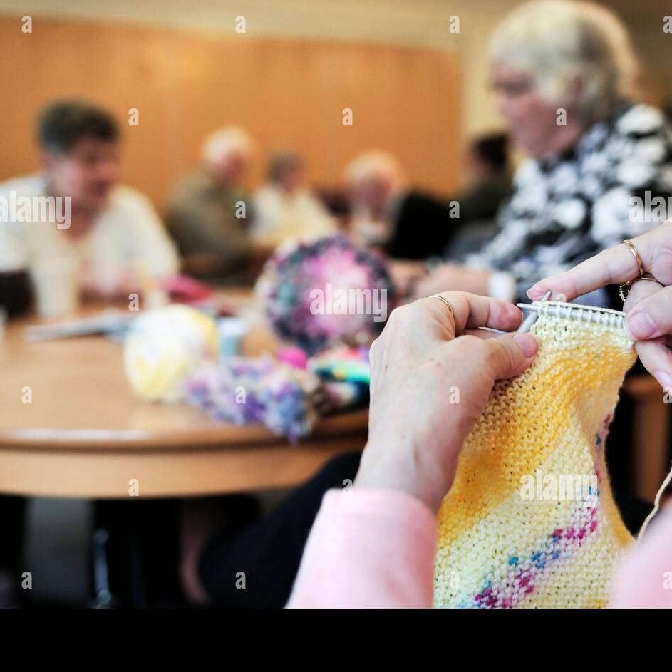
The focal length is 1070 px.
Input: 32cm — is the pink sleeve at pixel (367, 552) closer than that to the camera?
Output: No
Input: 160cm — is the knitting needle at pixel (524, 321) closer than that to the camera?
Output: Yes
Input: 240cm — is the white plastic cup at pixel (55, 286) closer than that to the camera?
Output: Yes
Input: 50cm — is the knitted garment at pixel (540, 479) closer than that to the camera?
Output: No
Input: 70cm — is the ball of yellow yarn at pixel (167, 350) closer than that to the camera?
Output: No
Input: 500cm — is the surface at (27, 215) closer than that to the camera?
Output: Yes
